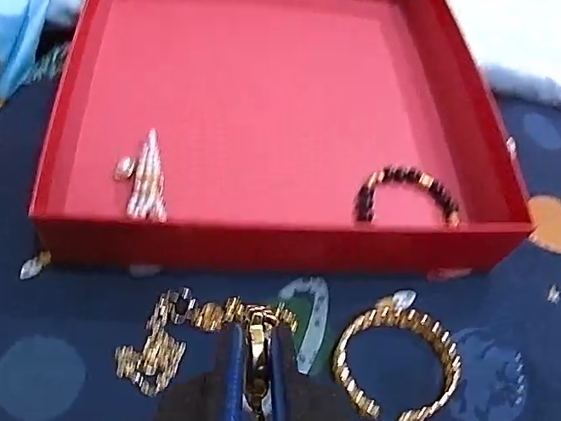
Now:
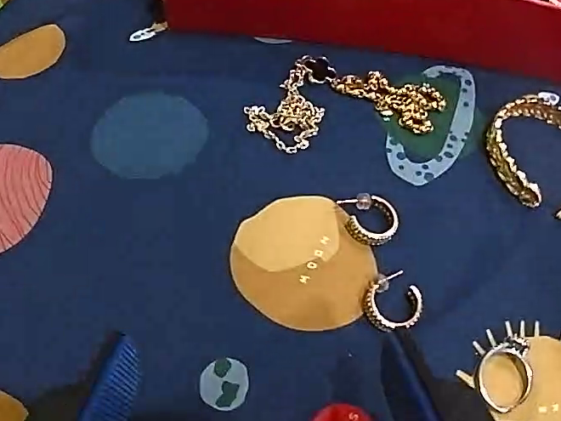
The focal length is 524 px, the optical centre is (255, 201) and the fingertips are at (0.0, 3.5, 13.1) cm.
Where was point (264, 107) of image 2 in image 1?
[132, 346]
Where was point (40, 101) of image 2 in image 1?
out of view
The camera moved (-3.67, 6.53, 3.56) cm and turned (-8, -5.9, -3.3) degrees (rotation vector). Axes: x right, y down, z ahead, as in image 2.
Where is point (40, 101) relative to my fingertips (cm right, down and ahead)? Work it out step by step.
Match in image 1: out of view, so can't triangulate
Estimated depth ≈ 18.7 cm
Right of the camera ≈ -8.3 cm
Down from the camera ≈ -3.8 cm
Offset = (right, down, depth) - fingertips = (-8.3, -3.8, 18.7) - (0.0, 3.5, 13.1) = (-8.3, -7.3, 5.6) cm
Between the fingers? no
